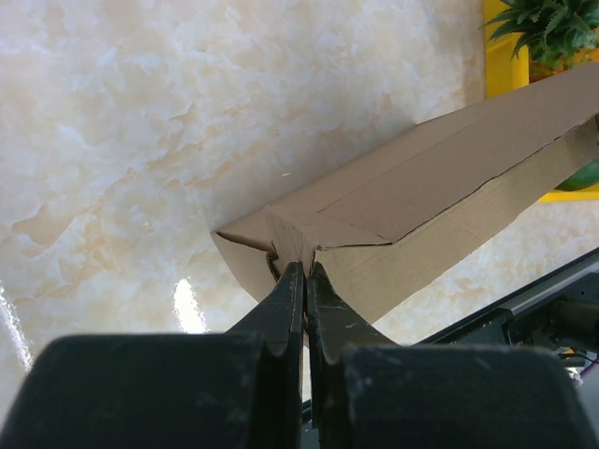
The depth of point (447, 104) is 44 centimetres.
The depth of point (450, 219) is 21 centimetres.
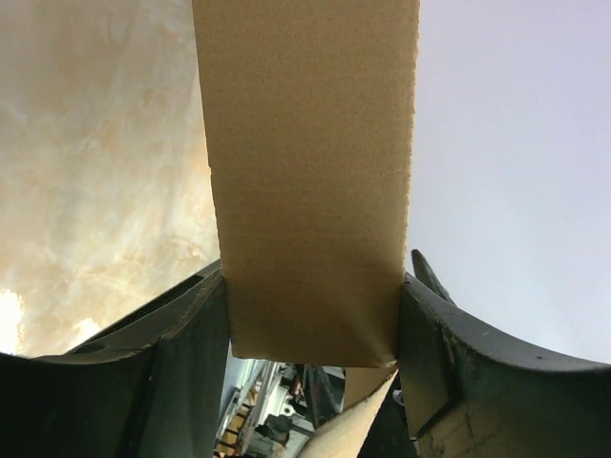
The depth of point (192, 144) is 38 centimetres.
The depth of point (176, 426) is 9 centimetres.
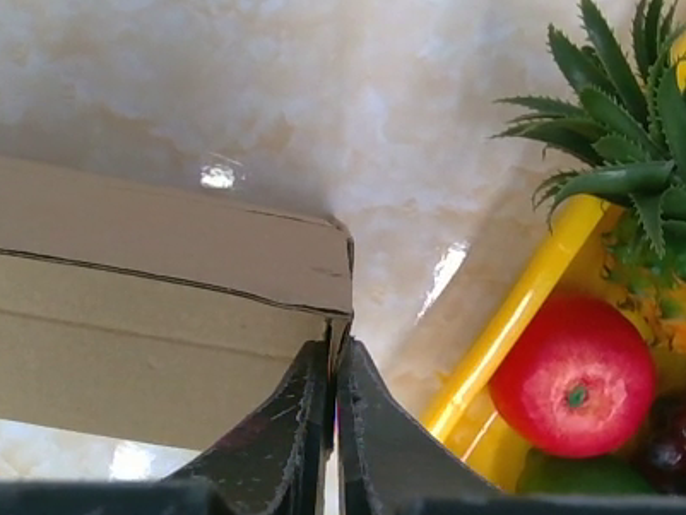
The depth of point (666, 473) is 32 centimetres.
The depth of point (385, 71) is 35 centimetres.
